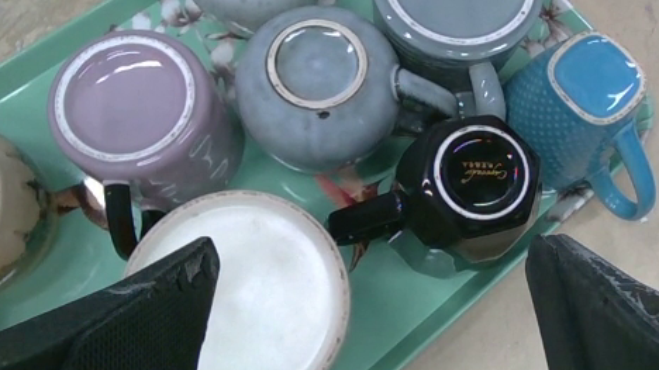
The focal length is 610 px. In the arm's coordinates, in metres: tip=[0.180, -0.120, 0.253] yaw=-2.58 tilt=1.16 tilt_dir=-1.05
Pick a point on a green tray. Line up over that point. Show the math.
Green tray: pixel (410, 303)
Where the gripper would land: (369, 312)
Error right in the picture ≈ 0.026 m
Error up in the picture ≈ 0.006 m
Picture right, in the arm's axes = (cos(yaw), sin(yaw)) = (cos(-2.58), sin(-2.58)) = (-0.846, -0.533)
Picture up, in the arm's axes = (-sin(yaw), cos(yaw)) = (0.533, -0.846)
Move = error right · picture right + error up · picture up = 0.026 · (-0.846, -0.533) + 0.006 · (0.533, -0.846) = (-0.019, -0.019) m
Target = tip + move = (0.180, -0.120) + (-0.019, -0.019) = (0.161, -0.139) m
Length of the move = √((-0.019)² + (-0.019)²) = 0.027 m
Already lined up (within 0.02 m)? 0.027 ≥ 0.02, so no
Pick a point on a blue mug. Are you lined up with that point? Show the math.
Blue mug: pixel (576, 92)
Where the gripper would land: (369, 312)
Error right in the picture ≈ 0.104 m
Error up in the picture ≈ 0.105 m
Picture right, in the arm's axes = (cos(yaw), sin(yaw)) = (cos(-2.58), sin(-2.58)) = (-0.846, -0.533)
Picture up, in the arm's axes = (-sin(yaw), cos(yaw)) = (0.533, -0.846)
Move = error right · picture right + error up · picture up = 0.104 · (-0.846, -0.533) + 0.105 · (0.533, -0.846) = (-0.032, -0.144) m
Target = tip + move = (0.180, -0.120) + (-0.032, -0.144) = (0.148, -0.264) m
Length of the move = √((-0.032)² + (-0.144)²) = 0.148 m
Lined up (within 0.02 m)? 0.148 ≥ 0.02, so no
